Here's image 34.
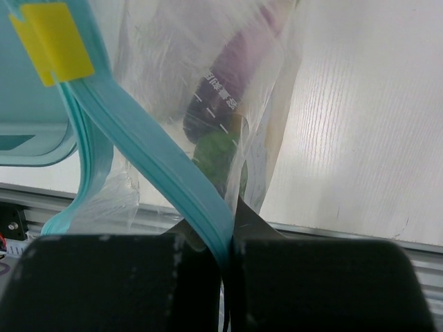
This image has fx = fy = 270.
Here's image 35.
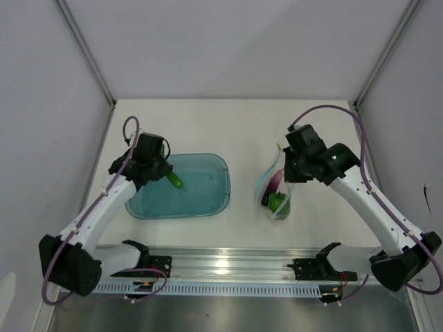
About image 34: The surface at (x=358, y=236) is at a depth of 38.8 centimetres.
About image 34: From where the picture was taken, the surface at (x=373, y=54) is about 31.0 centimetres away.
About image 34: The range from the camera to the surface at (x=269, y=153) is 36.0 centimetres.
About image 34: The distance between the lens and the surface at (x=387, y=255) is 3.5 centimetres.
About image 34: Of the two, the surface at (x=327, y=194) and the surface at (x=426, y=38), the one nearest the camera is the surface at (x=426, y=38).
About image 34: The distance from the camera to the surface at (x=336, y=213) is 38.1 centimetres.
